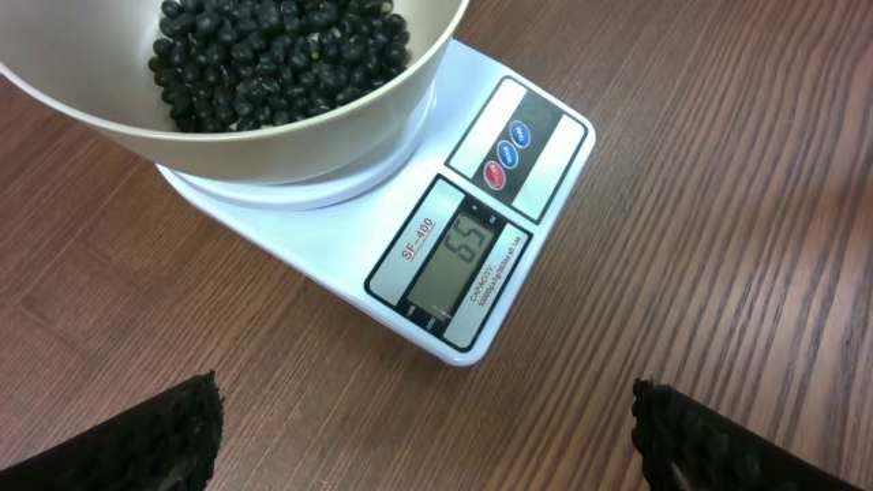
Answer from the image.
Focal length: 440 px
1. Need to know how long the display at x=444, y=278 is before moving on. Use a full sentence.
The estimate for the length of the display at x=444, y=278 is 1.9 inches.
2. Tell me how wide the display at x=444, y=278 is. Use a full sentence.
The real-world width of the display at x=444, y=278 is close to 0.8 inches.
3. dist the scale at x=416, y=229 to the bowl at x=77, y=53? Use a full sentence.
Measured in 3D, the distance from the scale at x=416, y=229 to the bowl at x=77, y=53 is 6.0 inches.
